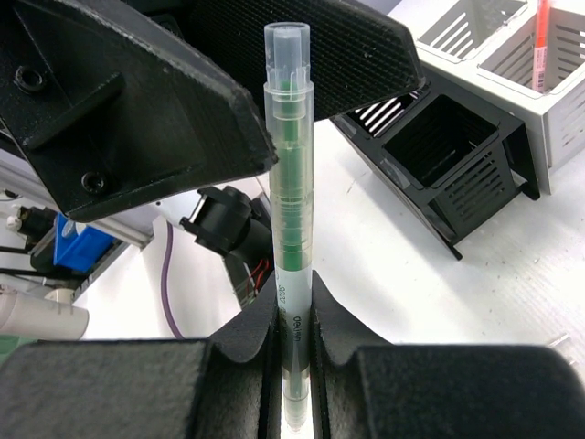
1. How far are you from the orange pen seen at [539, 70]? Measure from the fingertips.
13.2 inches
